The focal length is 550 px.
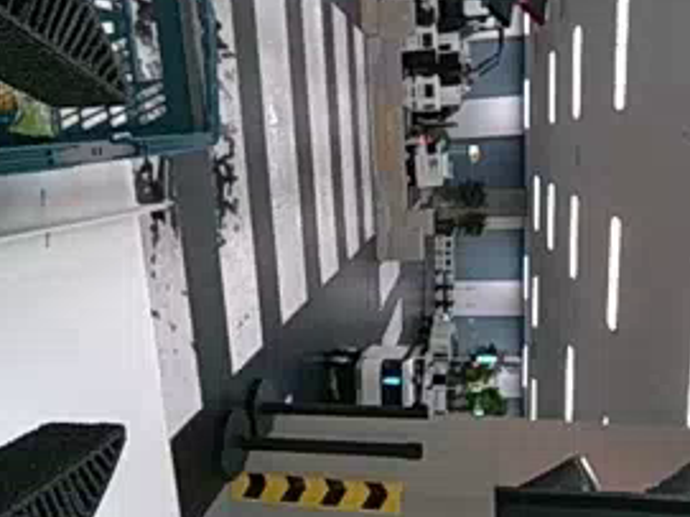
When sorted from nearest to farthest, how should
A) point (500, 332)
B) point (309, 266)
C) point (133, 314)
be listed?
point (133, 314)
point (309, 266)
point (500, 332)

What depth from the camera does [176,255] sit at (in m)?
2.131

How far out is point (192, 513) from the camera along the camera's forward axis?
2193 mm

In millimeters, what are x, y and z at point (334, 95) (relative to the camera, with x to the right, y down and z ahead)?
(-92, -1384, 4698)

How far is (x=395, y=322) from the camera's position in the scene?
26.520 feet

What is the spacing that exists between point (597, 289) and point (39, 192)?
282.28 inches

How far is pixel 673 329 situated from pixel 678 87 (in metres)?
1.861

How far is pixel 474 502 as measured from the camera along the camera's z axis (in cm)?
232.9

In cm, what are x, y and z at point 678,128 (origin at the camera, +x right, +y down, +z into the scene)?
(252.8, -98.8, 422.9)

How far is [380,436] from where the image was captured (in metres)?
2.956

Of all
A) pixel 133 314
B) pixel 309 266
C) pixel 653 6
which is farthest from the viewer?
pixel 653 6

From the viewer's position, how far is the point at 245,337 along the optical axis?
276.1cm

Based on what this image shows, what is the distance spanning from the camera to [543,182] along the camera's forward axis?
36.307 ft

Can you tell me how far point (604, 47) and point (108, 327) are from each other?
7.103 m

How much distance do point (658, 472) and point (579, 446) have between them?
35.4 centimetres

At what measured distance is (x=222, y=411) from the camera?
2.487 metres

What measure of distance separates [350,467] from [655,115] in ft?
13.165

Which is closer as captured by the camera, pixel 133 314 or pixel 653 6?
pixel 133 314

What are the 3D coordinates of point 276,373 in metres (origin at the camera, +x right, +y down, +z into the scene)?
(-0.402, 0.666, 3.194)

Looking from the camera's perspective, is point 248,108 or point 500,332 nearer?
point 248,108

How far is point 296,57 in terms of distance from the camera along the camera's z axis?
3659 millimetres

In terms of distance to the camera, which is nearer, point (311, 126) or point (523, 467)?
point (523, 467)

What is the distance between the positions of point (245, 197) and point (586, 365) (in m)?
6.141
